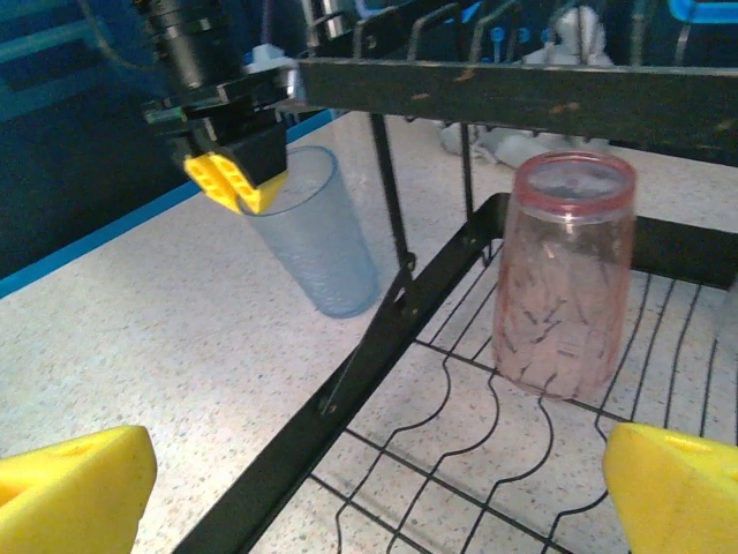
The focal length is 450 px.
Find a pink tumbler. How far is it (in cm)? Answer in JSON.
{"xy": [567, 251], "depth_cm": 23.4}
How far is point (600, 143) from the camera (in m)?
0.55
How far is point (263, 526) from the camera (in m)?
0.26
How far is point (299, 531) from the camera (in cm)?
28.3
